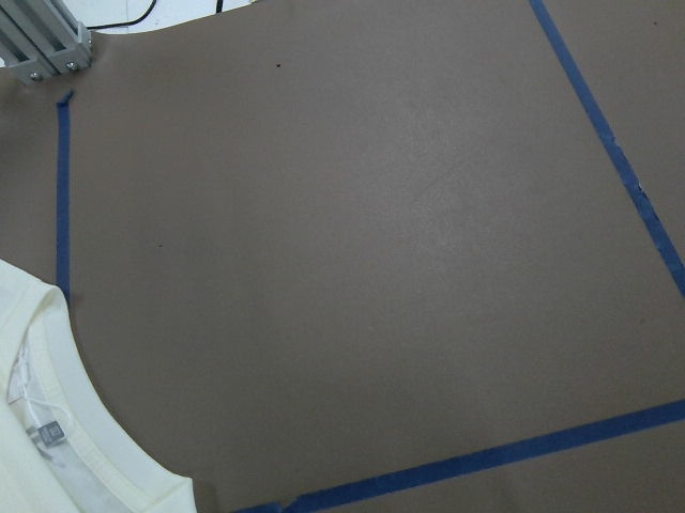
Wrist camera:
Okay, pixel (477, 298) versus pixel (234, 45): which one's closer to the camera? Answer in JSON. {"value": "pixel (477, 298)"}
Between pixel (234, 45) and pixel (37, 451), how far is it (cm)? Answer in JSON. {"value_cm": 33.8}
Depth of pixel (153, 37) from the viewer (cm)? Answer in JSON. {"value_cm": 43.7}
Looking at this photo, what's the depth of pixel (185, 37) (cm)? Answer in JSON. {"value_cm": 43.3}
Estimate how far from the lens pixel (396, 143) is. In cm, please. Answer in JSON. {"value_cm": 36.5}
Q: distance between pixel (477, 298) and pixel (559, 73) (cm)? Answer in JSON. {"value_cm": 19.0}
Along the viewing direction, how far away is pixel (37, 451) (cm)? Answer in JSON. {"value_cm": 30.6}
How far is pixel (559, 73) from me, looking through this camera (cm)? Answer in JSON. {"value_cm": 37.1}
